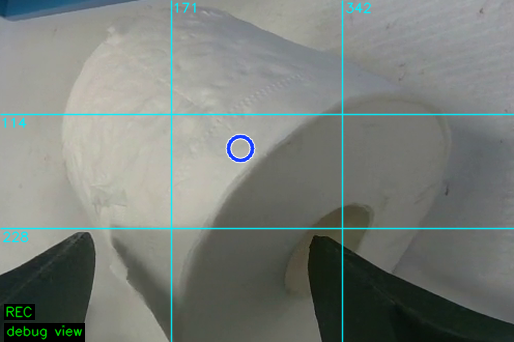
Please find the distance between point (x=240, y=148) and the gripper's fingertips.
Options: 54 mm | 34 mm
54 mm
